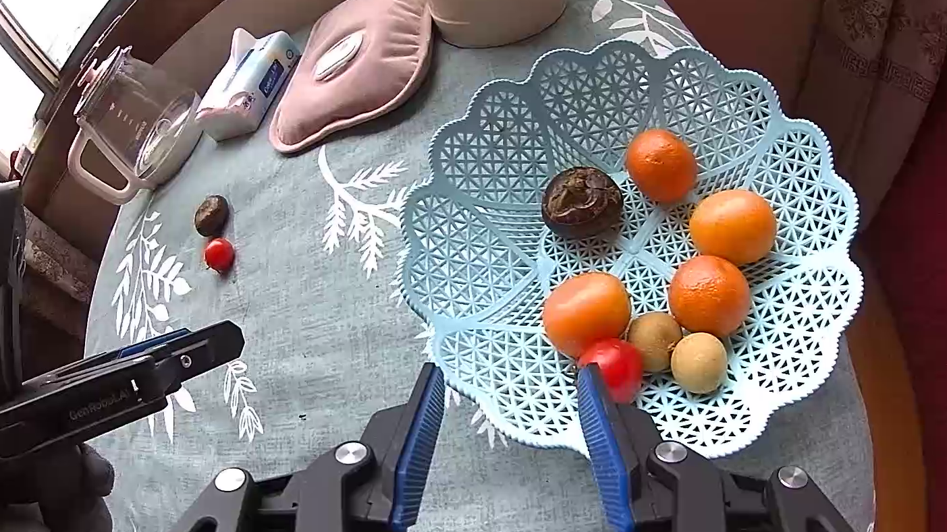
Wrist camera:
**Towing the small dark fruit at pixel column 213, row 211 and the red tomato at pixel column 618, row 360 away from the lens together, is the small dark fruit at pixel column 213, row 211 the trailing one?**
No

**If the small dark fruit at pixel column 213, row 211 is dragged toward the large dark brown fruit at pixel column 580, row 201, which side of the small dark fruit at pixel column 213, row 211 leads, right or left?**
Right

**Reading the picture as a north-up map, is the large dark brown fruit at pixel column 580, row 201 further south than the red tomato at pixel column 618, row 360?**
No

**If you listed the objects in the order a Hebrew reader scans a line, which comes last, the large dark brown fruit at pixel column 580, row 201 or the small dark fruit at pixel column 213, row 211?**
The small dark fruit

